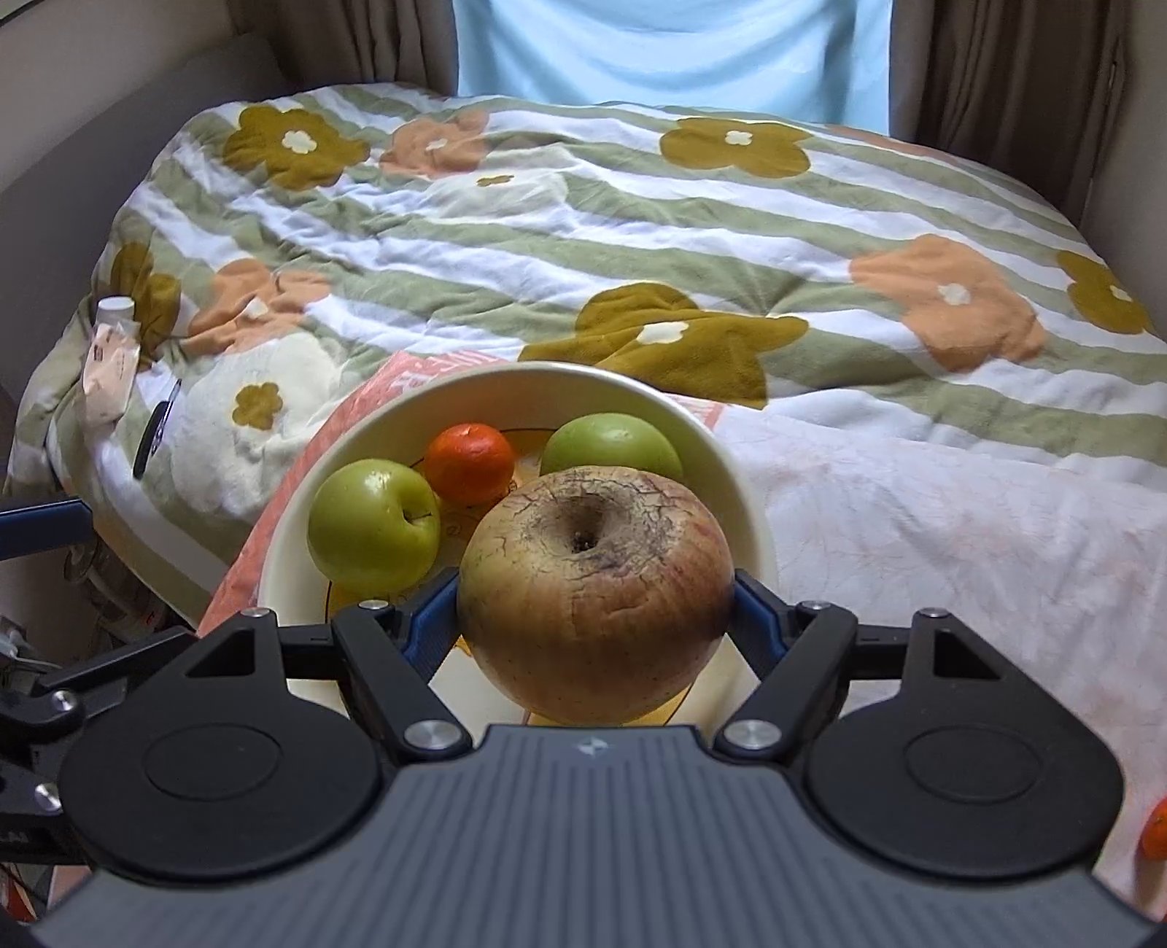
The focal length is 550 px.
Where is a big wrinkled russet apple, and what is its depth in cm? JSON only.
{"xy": [595, 584], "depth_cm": 10.6}
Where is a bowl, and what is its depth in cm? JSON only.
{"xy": [745, 496], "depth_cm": 20.0}
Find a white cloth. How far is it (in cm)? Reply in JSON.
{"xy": [949, 526], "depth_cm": 21.6}
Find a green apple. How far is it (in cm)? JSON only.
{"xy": [373, 526], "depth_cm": 18.7}
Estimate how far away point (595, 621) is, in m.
0.10
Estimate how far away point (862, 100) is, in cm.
107.5
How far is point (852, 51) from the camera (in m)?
0.98
